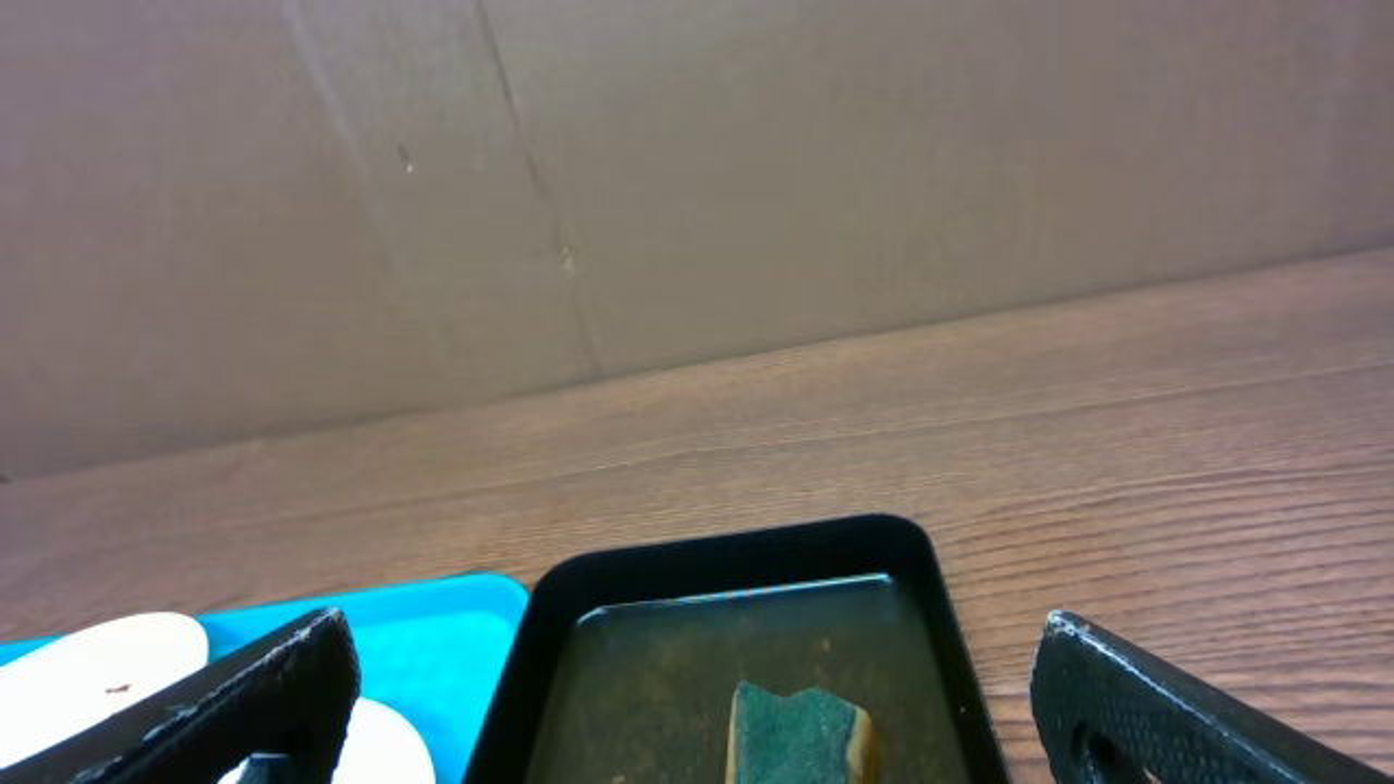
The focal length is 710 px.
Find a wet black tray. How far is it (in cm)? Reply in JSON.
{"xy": [791, 608], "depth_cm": 34.3}
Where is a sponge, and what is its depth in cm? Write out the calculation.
Pixel: (800, 737)
Edge pixels: (730, 732), (872, 732)
Size in pixels = 872 - 730 = 142 px
Actual size ≈ 5.1 cm
Depth = focal length × actual size / size in pixels = 710 × 5.1 / 142 = 25.5 cm
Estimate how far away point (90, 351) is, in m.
0.693
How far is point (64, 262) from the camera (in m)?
0.644
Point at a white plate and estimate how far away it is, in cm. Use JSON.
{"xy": [114, 663], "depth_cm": 41.2}
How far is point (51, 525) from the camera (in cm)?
64.8
